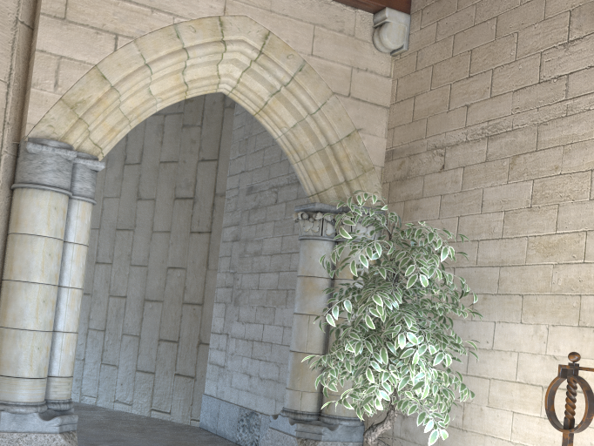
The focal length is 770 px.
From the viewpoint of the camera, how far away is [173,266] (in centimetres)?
726

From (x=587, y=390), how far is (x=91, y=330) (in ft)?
19.2

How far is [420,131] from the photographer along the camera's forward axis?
14.9 feet

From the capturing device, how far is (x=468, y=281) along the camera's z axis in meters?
3.97

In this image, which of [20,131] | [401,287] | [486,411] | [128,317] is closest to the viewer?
[401,287]

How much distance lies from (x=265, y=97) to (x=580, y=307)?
223 cm

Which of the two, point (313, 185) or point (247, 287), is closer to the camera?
point (313, 185)

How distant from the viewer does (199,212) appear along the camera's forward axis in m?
7.19

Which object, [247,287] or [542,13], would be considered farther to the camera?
[247,287]

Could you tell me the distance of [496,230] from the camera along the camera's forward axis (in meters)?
3.85

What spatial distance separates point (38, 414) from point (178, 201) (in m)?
3.85

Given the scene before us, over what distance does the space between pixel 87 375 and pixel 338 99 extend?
14.5ft

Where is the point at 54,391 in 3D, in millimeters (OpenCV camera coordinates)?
(-1243, 862, 3875)

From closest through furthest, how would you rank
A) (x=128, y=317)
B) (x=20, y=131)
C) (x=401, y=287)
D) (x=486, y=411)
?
1. (x=401, y=287)
2. (x=486, y=411)
3. (x=20, y=131)
4. (x=128, y=317)

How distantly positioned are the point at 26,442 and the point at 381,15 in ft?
10.3

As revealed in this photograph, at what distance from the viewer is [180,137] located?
24.5ft

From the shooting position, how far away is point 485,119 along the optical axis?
4.06m

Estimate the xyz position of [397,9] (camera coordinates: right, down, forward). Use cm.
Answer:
(61, -129, 480)

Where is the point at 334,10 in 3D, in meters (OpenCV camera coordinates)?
(0.22, -1.27, 4.73)

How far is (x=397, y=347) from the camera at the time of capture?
3.15 m

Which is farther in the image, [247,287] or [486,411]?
[247,287]

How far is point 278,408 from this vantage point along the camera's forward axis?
5.55m

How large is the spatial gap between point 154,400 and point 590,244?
4850 mm
